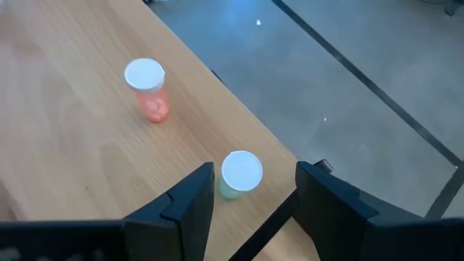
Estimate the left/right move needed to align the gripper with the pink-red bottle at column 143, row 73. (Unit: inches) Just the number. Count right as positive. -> -3.0
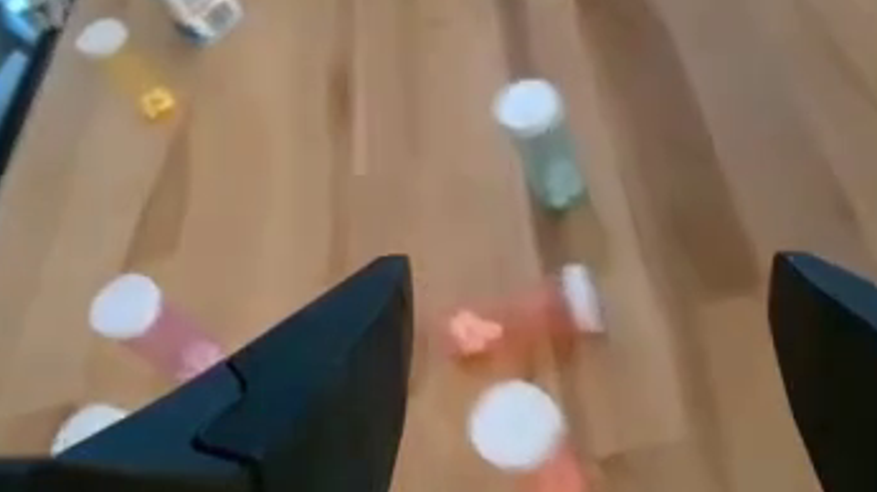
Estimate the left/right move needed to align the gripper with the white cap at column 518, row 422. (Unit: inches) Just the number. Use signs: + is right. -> -0.5
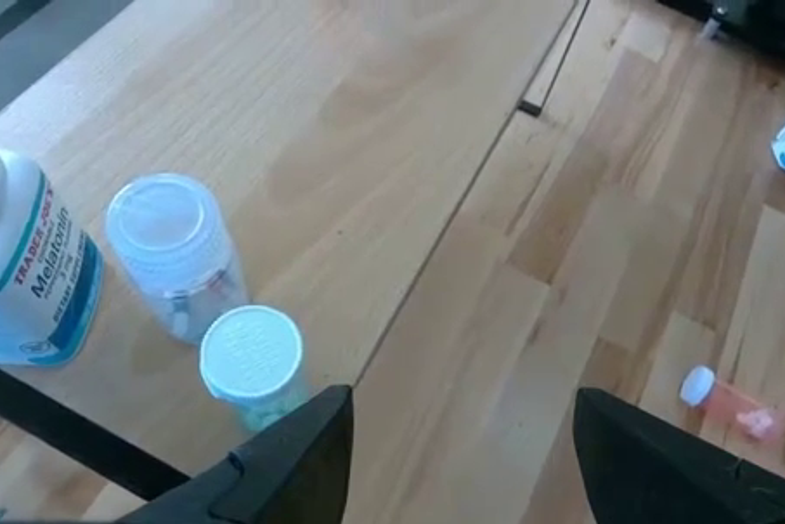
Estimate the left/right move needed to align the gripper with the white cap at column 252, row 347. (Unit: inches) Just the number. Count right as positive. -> -2.2
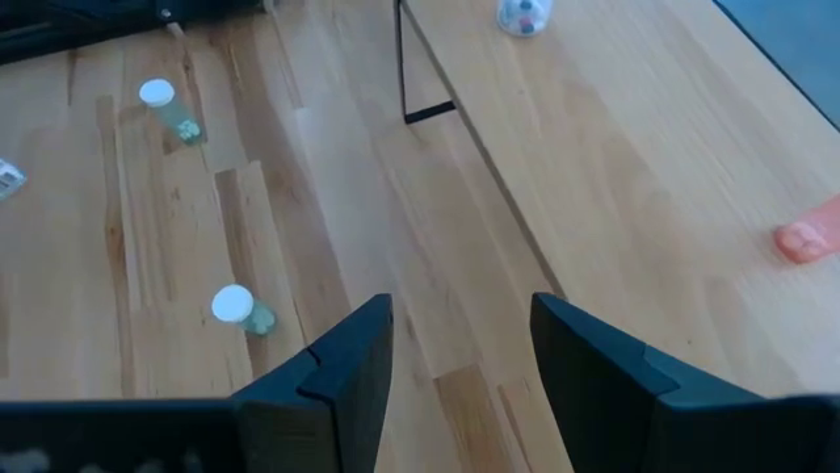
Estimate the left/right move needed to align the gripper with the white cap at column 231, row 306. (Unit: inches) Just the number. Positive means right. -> -5.8
